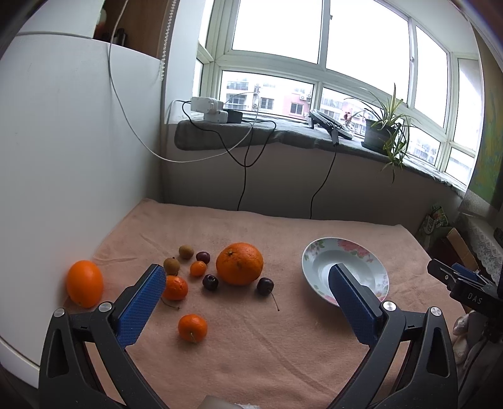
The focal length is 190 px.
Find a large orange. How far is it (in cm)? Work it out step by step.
Location: (240, 263)
Edge pixels: (216, 264), (263, 264)
Apparent size = 263 - 216 = 47 px
Real size ≈ 7.1 cm
Depth = focal length * real size / apparent size = 190 * 7.1 / 47 = 28.7 cm
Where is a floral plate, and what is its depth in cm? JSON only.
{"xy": [327, 252], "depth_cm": 35.4}
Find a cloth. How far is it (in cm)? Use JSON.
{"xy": [290, 358], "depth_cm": 18.5}
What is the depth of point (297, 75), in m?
1.01
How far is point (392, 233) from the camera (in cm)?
46.3
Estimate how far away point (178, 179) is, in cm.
58.8
